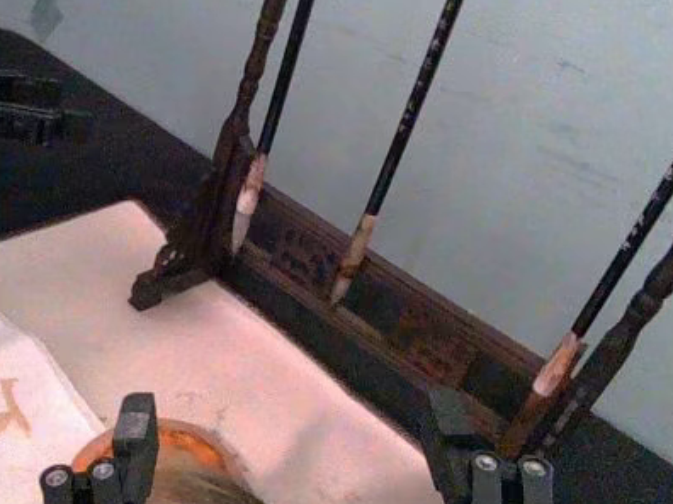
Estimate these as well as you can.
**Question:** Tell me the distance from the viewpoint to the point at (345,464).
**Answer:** Roughly 40.5 centimeters.

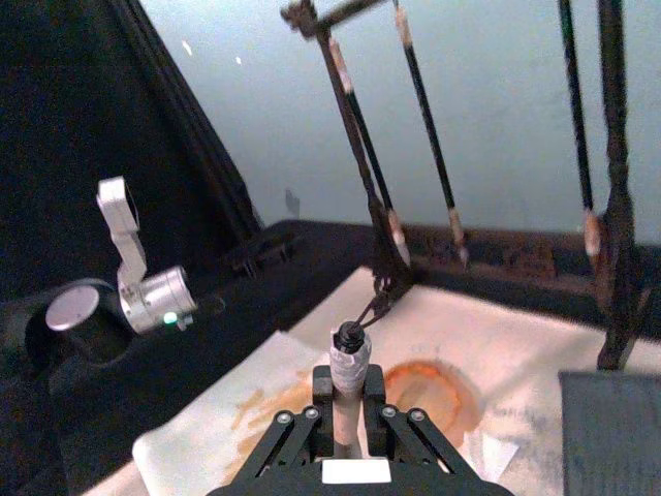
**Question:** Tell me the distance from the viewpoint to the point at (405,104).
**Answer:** Roughly 58.7 centimeters.

